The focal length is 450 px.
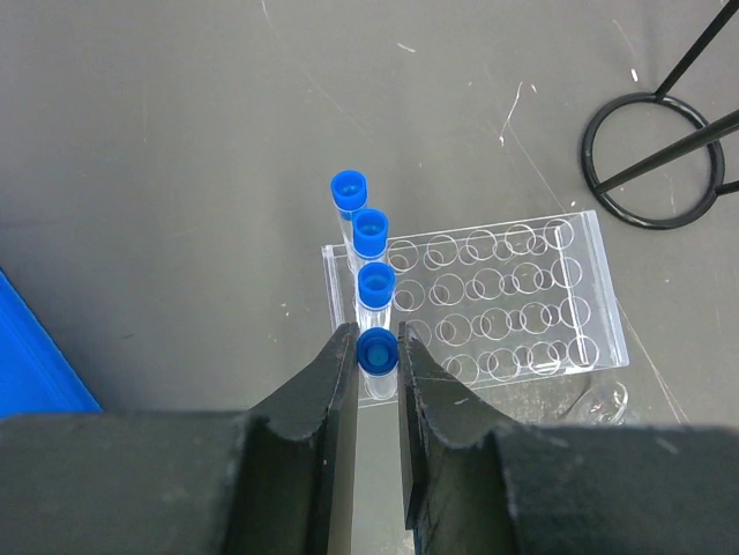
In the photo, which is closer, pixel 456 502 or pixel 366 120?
pixel 456 502

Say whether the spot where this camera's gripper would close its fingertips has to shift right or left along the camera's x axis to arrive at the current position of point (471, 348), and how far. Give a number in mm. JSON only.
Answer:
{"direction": "right", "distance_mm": 49}

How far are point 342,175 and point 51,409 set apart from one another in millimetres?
166

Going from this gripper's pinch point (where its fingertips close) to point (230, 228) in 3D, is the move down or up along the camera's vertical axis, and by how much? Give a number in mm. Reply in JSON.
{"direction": "up", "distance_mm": 46}

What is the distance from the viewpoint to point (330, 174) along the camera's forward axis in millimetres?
252

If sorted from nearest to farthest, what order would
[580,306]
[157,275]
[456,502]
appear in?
[456,502]
[580,306]
[157,275]

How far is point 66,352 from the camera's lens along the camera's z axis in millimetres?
233

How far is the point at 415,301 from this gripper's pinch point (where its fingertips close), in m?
0.088

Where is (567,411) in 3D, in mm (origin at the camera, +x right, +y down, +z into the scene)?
(100, 69, 234)

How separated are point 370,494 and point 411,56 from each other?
24.3 centimetres

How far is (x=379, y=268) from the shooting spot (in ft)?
0.501

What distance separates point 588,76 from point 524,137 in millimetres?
56

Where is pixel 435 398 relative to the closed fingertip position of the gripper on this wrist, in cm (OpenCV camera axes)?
(1.1, 0.4, -6.3)

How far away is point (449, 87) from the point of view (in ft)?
0.858

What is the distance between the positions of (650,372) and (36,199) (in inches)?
13.66

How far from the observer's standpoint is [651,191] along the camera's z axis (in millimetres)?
255

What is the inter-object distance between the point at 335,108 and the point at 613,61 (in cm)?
16.9

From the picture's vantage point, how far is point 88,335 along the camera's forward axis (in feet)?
0.770

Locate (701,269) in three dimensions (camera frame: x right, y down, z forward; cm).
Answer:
(18.2, -0.5, 24.9)

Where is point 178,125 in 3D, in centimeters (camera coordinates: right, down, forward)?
(-11.2, -8.7, 25.4)

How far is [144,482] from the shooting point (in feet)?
0.102

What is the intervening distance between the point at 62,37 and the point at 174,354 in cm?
19.8

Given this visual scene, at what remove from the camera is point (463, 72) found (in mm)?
263

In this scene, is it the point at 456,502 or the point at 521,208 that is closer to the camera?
the point at 456,502

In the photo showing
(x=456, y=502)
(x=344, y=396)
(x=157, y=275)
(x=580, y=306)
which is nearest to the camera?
(x=456, y=502)

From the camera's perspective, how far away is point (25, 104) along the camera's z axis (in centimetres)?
25.4
